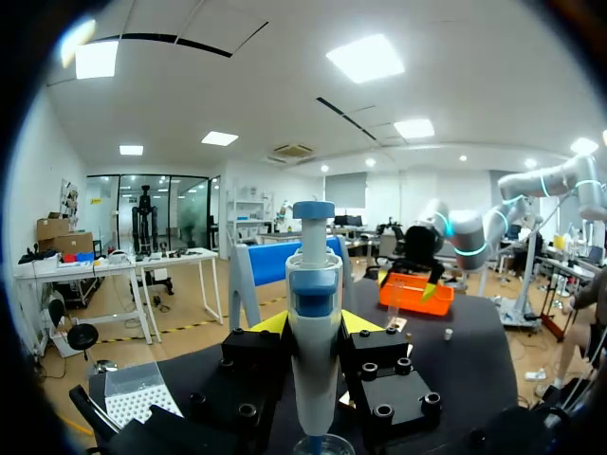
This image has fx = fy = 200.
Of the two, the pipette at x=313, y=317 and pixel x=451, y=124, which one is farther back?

pixel x=451, y=124

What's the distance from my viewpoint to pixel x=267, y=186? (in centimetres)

roughly 543.3 centimetres

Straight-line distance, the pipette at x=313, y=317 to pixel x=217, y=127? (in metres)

roughly 3.731 metres

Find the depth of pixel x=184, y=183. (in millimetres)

roughly 4860 millimetres

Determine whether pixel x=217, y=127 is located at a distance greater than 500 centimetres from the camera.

no

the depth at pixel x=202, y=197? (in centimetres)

roughly 538.7 centimetres

